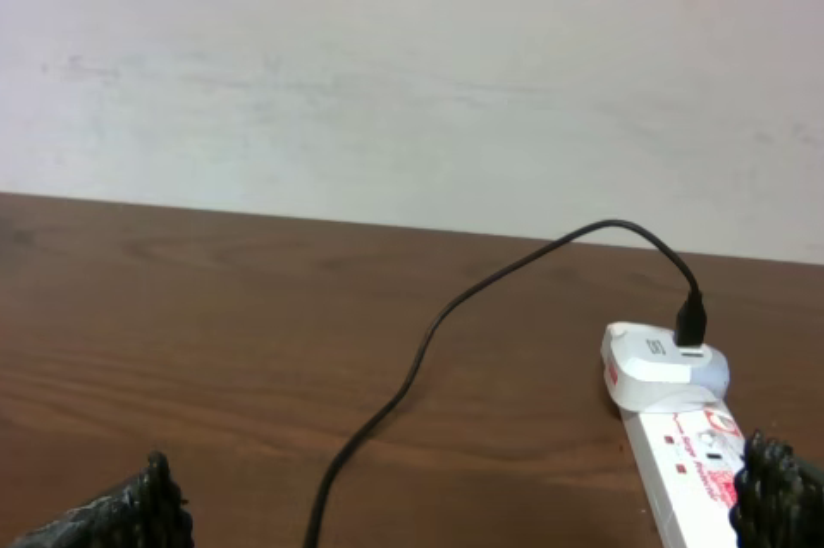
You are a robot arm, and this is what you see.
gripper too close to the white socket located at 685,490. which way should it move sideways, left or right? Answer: left
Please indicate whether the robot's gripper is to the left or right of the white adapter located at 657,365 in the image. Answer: left
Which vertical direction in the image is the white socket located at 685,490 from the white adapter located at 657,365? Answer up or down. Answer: down
